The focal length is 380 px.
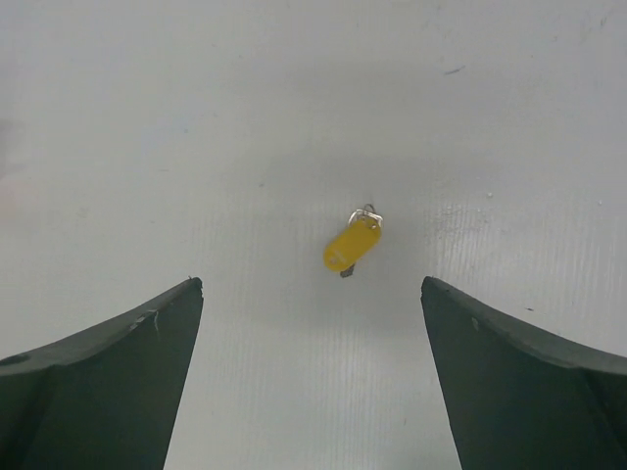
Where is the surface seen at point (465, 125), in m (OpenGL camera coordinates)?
(0.104, 0.078, -0.261)

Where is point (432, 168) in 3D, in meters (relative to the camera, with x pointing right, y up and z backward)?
(0.082, 0.050, -0.266)

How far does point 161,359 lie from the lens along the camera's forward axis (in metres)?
0.108

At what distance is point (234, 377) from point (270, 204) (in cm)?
14.0

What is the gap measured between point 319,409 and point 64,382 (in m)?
0.250

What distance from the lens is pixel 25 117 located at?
0.331 m

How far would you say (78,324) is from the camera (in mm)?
329

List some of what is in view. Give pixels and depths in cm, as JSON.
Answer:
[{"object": "yellow-headed key", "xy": [353, 246], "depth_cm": 27.1}]

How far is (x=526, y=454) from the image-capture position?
78mm

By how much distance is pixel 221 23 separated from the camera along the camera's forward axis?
293 mm

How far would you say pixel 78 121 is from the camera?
321mm

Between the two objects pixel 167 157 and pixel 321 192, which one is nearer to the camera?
pixel 321 192

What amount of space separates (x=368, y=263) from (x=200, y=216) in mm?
137

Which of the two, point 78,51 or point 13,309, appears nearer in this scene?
point 78,51

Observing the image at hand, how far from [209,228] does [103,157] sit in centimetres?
11.3

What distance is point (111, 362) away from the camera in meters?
0.083

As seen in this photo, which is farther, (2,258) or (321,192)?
(2,258)

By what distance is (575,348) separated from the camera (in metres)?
0.080
